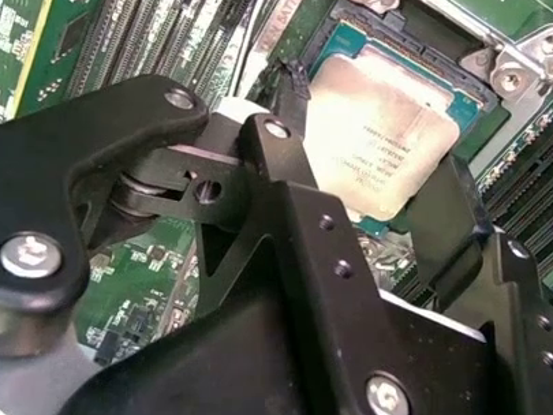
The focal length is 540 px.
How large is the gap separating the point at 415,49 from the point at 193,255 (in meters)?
0.104

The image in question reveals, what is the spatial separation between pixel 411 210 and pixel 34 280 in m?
0.113

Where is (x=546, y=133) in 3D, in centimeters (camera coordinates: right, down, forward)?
(7.7, -2.1, 14.7)

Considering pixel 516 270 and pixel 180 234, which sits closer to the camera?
pixel 516 270

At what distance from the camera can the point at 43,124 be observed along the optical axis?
0.087m

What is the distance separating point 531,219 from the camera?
6.46 inches

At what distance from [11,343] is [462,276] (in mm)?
91

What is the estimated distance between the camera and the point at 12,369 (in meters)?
0.066

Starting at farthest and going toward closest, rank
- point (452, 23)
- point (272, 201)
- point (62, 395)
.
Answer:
point (452, 23) → point (272, 201) → point (62, 395)

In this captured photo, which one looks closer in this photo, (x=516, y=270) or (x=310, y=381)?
(x=310, y=381)

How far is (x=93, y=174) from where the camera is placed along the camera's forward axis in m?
0.087

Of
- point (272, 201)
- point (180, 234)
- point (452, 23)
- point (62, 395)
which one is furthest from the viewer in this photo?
point (180, 234)

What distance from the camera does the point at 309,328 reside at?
72 mm

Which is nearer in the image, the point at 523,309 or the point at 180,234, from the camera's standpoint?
the point at 523,309

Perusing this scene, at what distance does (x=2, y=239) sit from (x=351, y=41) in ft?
0.313

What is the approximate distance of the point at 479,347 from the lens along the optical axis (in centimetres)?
9.1

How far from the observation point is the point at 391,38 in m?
0.134

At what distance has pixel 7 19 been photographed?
0.149 meters

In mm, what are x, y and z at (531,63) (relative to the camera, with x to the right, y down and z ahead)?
(66, -37, 132)

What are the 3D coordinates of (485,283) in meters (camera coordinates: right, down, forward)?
(0.043, 0.016, 0.109)

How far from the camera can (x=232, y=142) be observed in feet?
0.379

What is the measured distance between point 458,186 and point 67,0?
0.101 m
